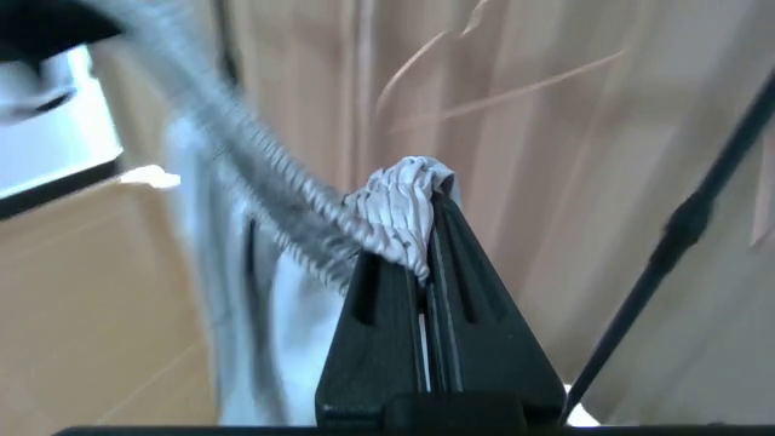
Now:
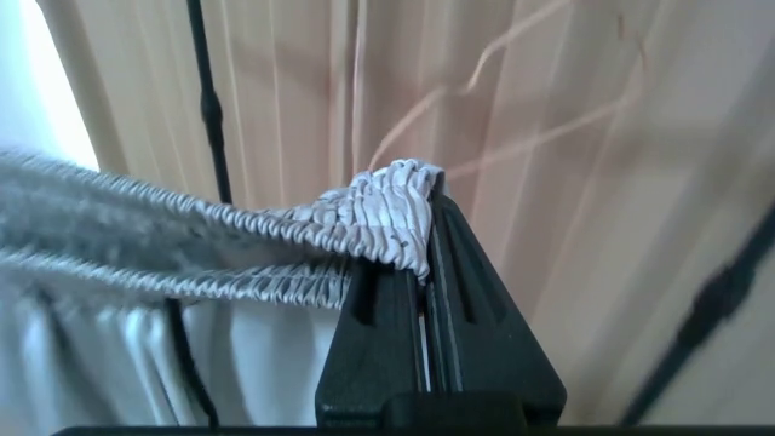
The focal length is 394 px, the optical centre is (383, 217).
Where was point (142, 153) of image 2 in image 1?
[160, 121]
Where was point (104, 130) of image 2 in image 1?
[123, 99]
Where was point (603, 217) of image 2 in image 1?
[596, 171]
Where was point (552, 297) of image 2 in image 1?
[549, 249]
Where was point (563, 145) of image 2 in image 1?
[559, 103]
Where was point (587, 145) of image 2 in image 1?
[582, 102]
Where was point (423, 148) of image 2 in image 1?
[428, 108]
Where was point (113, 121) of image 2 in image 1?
[131, 90]
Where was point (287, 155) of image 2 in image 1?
[300, 119]
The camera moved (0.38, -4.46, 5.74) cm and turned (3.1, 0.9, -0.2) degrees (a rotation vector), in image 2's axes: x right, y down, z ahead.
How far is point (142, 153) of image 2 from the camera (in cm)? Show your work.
Same point in image 1: (160, 121)
Lens distortion: small
With the camera's turn undone = (160, 121) rotated by (-3.1, -0.9, 0.2) degrees = (155, 142)
Parallax in x = 155 - 142 = 13 px
Pixels from centre = 155 - 383 = -228 px
Depth = (focal length * move right - pixels from centre * move ahead) / parallax = (394 * 0.38 - (-228) * 5.74) / 13 = (149.72 - (-1308.72)) / 13 = 1458.44 / 13 = 112.2 cm
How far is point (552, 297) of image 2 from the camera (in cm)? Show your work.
Same point in image 1: (549, 249)
Lens distortion: small
With the camera's turn undone = (549, 249) rotated by (-3.1, -0.9, 0.2) degrees = (543, 271)
Parallax in y = 271 - 297 = -26 px
Pixels from centre = 271 - 217 = 54 px
Depth = (focal length * move down - pixels from centre * move ahead) / parallax = (394 * (-4.46) - 54 * 5.74) / (-26) = (-1757.24 - 309.96) / (-26) = -2067.2 / (-26) = 79.5 cm
